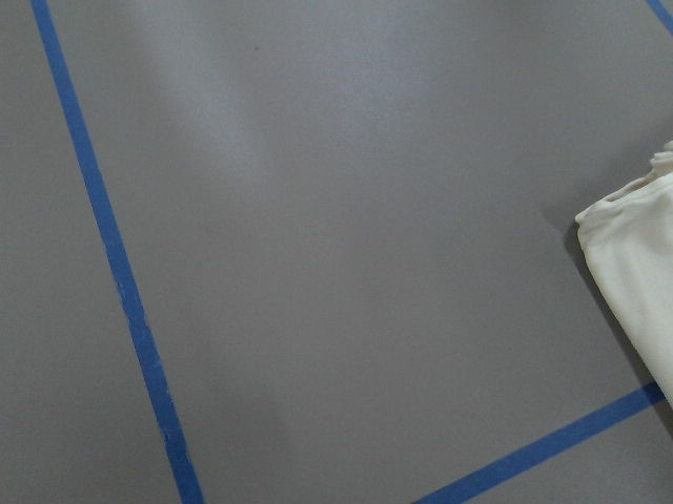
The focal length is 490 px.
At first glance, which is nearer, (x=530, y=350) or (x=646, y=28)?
(x=530, y=350)

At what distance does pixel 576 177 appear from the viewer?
0.975 ft

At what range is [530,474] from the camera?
242 millimetres

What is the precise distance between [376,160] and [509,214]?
8.4 cm

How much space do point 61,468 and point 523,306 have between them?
0.249 m

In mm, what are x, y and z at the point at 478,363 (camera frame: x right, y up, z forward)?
(75, -58, 258)

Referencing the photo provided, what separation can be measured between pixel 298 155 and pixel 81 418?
0.182 meters

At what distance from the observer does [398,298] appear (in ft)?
0.878

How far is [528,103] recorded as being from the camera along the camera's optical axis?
0.313 meters

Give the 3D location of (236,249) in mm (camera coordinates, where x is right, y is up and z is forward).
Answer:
(-56, 3, 273)

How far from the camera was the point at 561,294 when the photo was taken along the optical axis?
0.896 ft

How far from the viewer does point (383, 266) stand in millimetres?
273

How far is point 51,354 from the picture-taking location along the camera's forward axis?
25.1 centimetres

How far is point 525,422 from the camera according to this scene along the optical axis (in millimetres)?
250

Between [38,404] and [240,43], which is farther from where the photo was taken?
[240,43]

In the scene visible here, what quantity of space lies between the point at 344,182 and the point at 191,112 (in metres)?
0.104

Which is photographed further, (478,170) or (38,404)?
(478,170)

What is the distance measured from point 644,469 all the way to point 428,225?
0.166 m

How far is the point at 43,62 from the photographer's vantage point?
0.306 m

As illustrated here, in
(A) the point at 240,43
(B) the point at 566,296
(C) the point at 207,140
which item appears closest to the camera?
(B) the point at 566,296

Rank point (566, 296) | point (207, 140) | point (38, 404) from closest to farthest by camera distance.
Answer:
point (38, 404)
point (566, 296)
point (207, 140)

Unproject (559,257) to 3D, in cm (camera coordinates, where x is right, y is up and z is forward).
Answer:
(12.8, -0.2, 28.0)

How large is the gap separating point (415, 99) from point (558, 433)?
209 millimetres
